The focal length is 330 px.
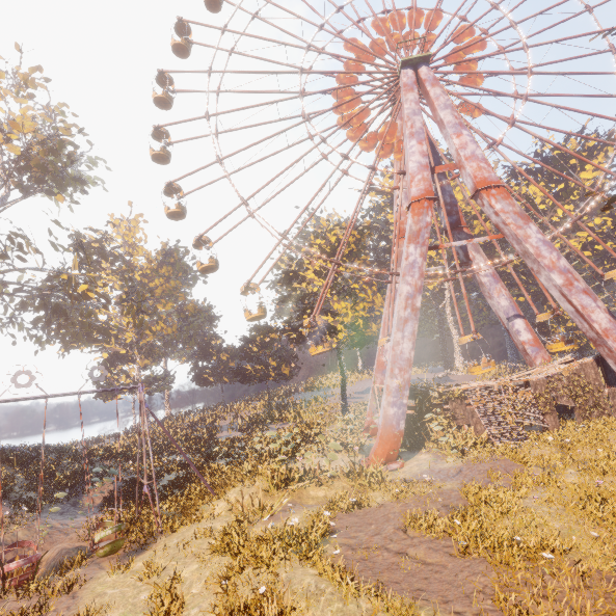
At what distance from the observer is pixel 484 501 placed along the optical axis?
11098mm

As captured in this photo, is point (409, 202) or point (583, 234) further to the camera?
point (583, 234)

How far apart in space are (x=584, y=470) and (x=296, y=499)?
1191cm

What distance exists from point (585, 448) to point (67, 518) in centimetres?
2669

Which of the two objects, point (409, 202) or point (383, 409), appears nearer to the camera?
point (383, 409)

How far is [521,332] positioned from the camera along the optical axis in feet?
85.2

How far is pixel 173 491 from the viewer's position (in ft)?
65.3

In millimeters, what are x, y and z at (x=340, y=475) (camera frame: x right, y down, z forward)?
(1573, 8345, 16320)

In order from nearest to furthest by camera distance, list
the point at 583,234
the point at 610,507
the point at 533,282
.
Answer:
the point at 610,507
the point at 583,234
the point at 533,282

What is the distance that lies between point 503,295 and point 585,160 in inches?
415

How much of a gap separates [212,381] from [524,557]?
46363 mm

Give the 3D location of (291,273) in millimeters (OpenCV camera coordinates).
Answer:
(-1808, -3517, 34991)

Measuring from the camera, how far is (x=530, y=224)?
67.6 ft

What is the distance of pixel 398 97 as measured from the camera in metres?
28.7

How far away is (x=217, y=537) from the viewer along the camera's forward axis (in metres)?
11.0

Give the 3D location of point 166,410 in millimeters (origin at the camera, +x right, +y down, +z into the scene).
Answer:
(-23982, 17510, 55220)

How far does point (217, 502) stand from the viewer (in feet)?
49.7

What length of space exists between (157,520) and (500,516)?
1275cm

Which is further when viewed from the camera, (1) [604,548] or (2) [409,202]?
(2) [409,202]

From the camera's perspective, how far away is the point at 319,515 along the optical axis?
11.5m

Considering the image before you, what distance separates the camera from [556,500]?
11746 millimetres

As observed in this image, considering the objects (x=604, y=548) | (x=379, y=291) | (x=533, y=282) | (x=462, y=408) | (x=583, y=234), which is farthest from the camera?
(x=533, y=282)

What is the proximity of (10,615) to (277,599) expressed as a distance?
7.48 m
